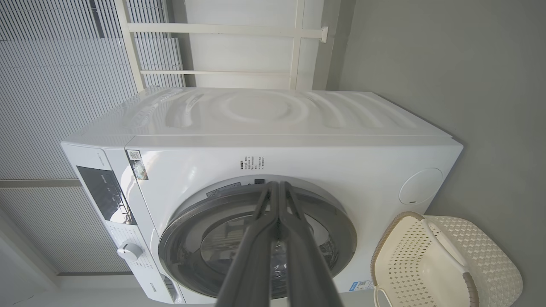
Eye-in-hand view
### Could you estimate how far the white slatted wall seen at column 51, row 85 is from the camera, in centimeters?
Approximately 120.7 cm

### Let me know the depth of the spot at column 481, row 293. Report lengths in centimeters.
Approximately 30.7 cm

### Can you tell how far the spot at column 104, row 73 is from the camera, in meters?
Approximately 1.207 m

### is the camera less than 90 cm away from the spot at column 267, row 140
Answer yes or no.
Yes

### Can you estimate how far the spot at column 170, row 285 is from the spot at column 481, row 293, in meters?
Approximately 0.772 m

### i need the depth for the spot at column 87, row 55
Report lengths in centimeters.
Approximately 115.0 cm

